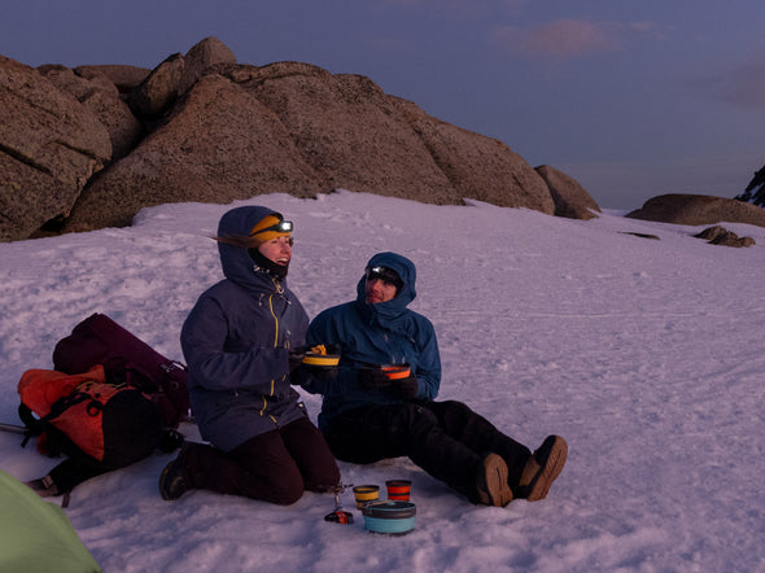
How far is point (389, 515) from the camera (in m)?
4.74
